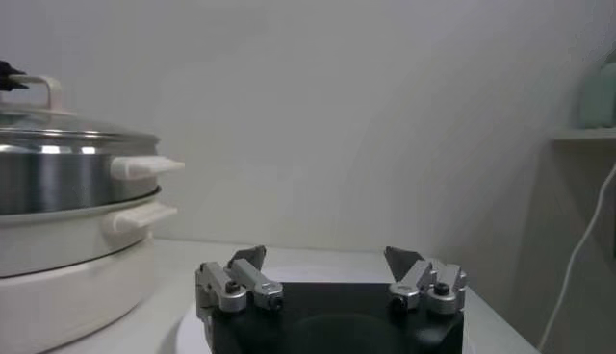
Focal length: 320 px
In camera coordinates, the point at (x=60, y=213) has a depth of 12 in.
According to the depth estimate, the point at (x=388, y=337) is 5 in from the camera.
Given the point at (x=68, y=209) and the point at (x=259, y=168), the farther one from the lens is the point at (x=259, y=168).
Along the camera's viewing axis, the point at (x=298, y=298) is 6 in out.
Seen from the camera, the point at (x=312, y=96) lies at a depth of 25 in.
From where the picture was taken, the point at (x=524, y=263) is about 27 in away.
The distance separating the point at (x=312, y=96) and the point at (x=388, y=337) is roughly 22 in.
